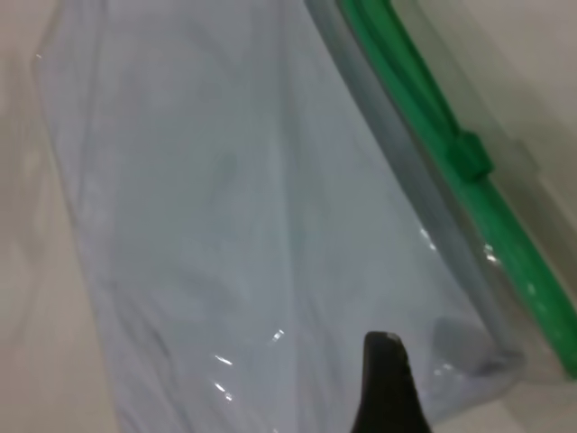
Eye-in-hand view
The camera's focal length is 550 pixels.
Question: Give the depth of point 53,117 relative to the camera.
Answer: About 35.7 cm from the camera.

Question: how far between point 126,197 and point 156,41
Answer: Best guess: 8.1 cm.

Question: How far off is point 329,356 from point 179,242?
Answer: Somewhere around 9.9 cm.

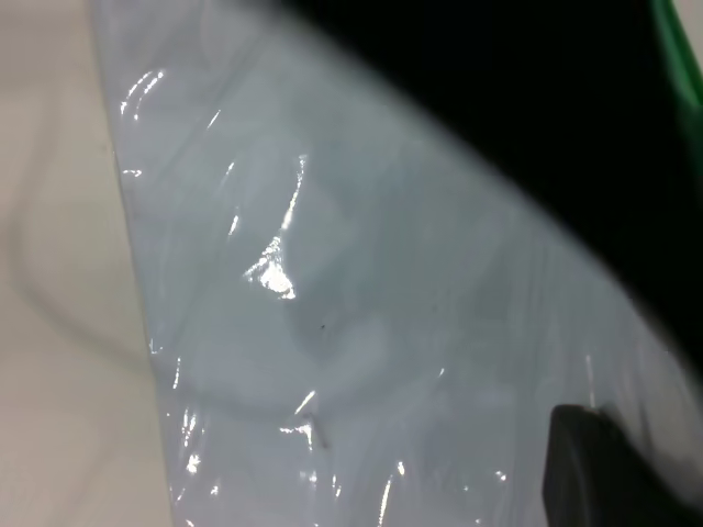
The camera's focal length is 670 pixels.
Question: Give the depth of point 291,507 relative to the camera.
Answer: About 22.2 cm from the camera.

Question: how far between point 89,310 and point 76,433
Answer: Best guess: 4.7 cm.

Question: How far off is point 131,96 from point 178,146?
Answer: Somewhere around 3.5 cm.

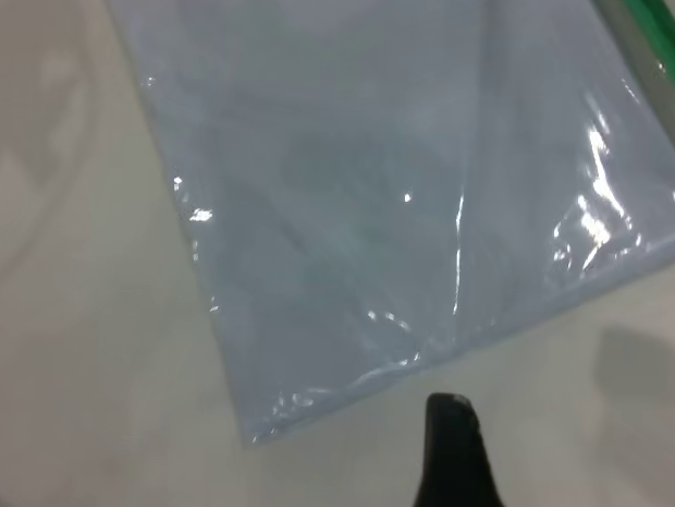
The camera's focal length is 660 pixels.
Question: Give the depth of point 612,484 relative to the camera.
Answer: About 24.2 cm from the camera.

Question: how far between point 126,326 and point 612,484
Answer: Best guess: 25.4 cm.

Question: How far off is point 458,233 from point 70,445?
Answer: Somewhere around 26.3 cm.

